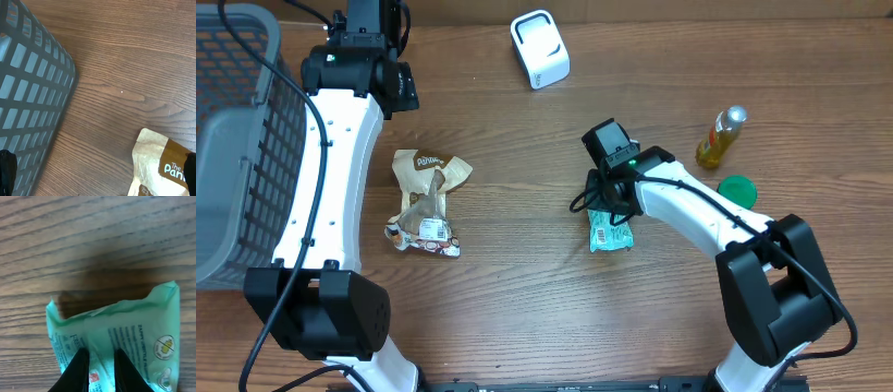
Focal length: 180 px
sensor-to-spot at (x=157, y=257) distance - 4.2 inches
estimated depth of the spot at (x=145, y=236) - 4.1 inches
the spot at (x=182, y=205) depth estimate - 3.9 inches
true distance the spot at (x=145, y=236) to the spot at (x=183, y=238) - 0.9 inches
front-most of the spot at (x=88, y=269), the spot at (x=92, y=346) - The spot at (x=92, y=346)
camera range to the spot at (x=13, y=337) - 5.3 inches
